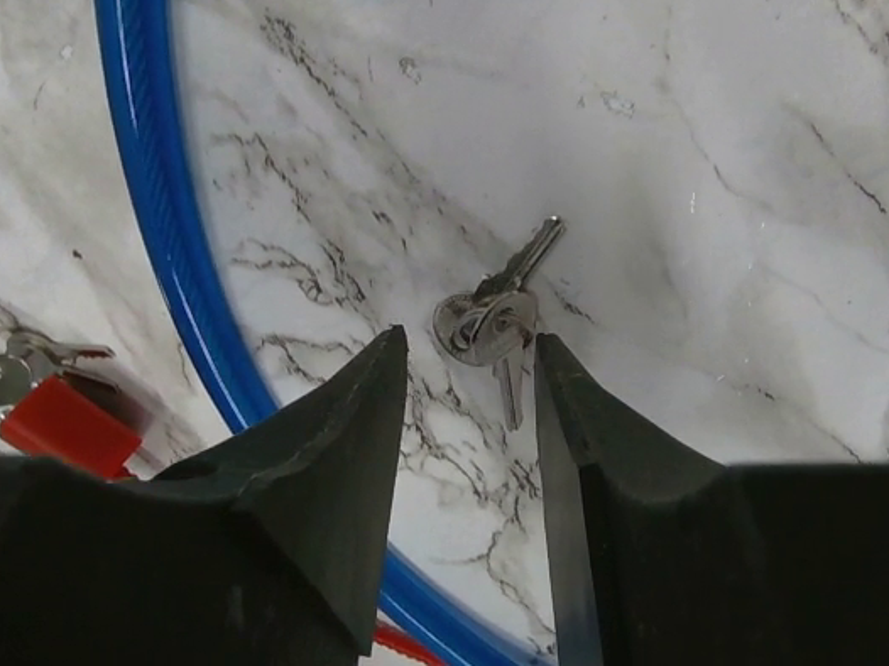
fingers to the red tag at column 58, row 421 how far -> 0.117 meters
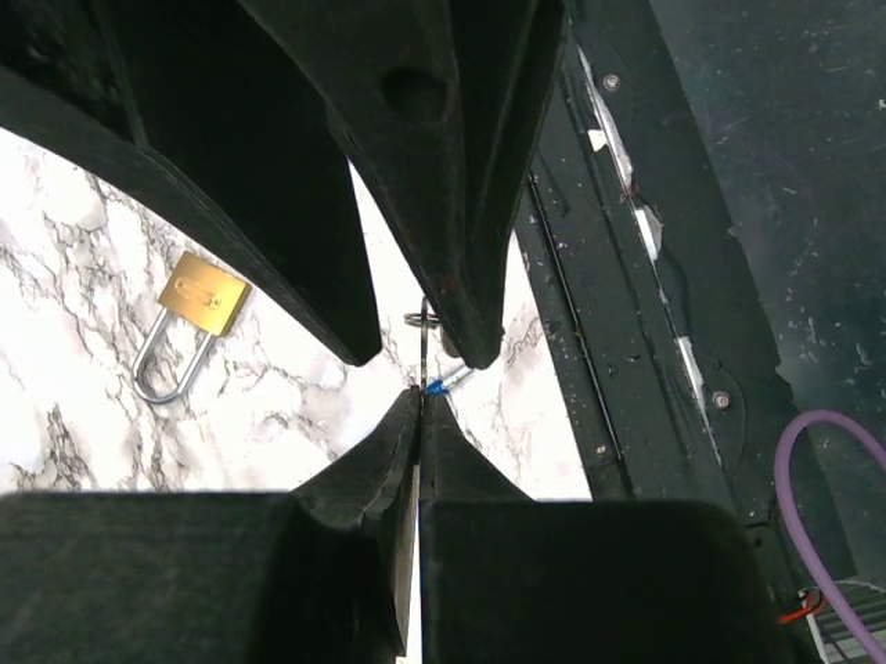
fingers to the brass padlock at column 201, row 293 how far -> 0.308 meters
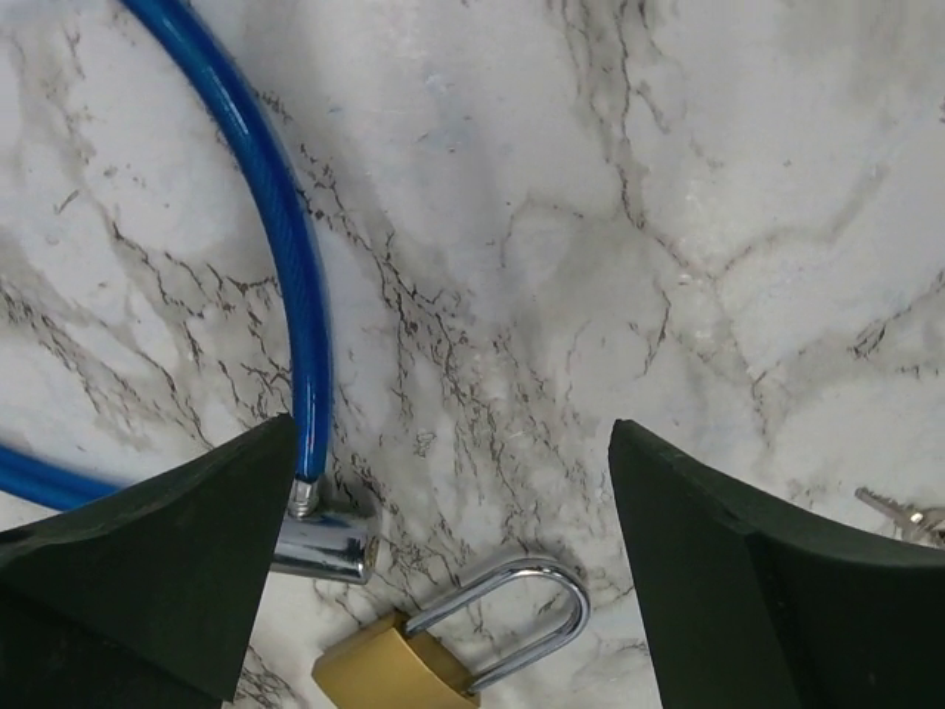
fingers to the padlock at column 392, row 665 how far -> 0.132 meters
